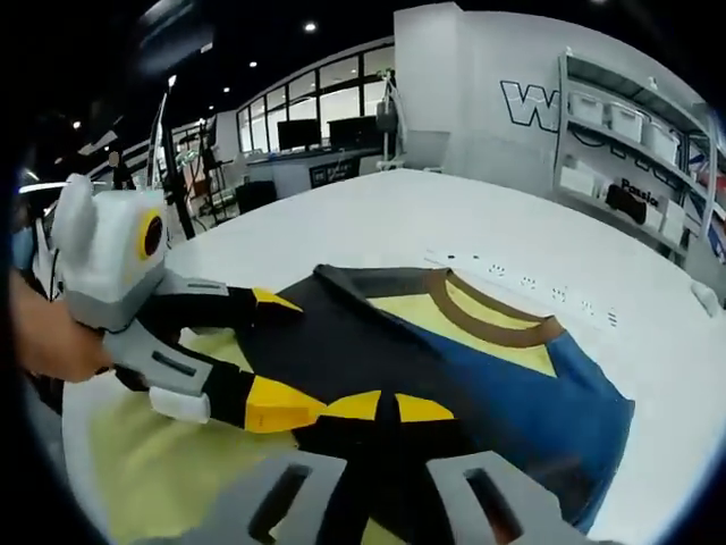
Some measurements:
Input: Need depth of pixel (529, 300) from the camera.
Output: 0.214 m
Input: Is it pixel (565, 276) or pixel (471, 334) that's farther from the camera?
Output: Pixel (565, 276)
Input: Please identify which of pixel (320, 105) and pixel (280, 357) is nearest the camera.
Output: Pixel (280, 357)
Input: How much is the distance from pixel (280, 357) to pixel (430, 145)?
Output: 2.163 m
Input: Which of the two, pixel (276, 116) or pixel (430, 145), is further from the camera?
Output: Pixel (276, 116)
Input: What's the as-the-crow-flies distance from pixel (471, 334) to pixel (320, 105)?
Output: 4.625 m
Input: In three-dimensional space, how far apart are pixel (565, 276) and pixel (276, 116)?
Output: 5.914 m
